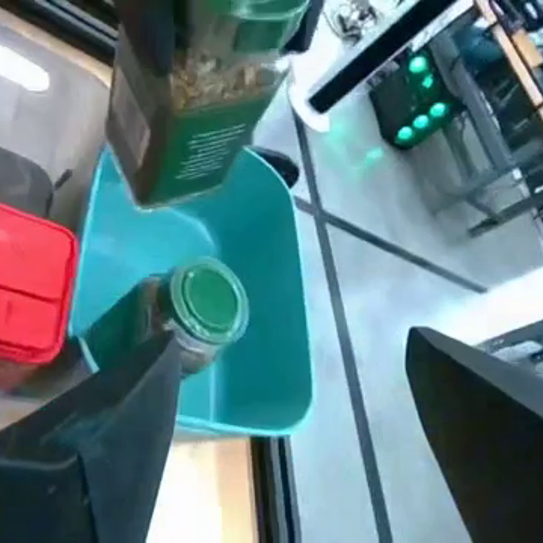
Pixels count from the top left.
Operator: On which side, left or right, of the fingers is the dark-green jar seen at x=201, y=104? Answer in a sentence.
Robot: With respect to the fingers, the dark-green jar seen at x=201, y=104 is located on the left.
Operator: In image space from the wrist cam, does the gripper go up or down toward the dark-green jar seen at x=201, y=104? Answer in a sentence.
Robot: To aim directly at the dark-green jar seen at x=201, y=104, the end effector must shift, in its own camera frame, up.
Operator: Give the depth of the dark-green jar seen at x=201, y=104 relative to the camera. Give it in cm. Answer in a sentence.
Robot: The photo places the dark-green jar seen at x=201, y=104 at a depth of 13.7 centimetres.
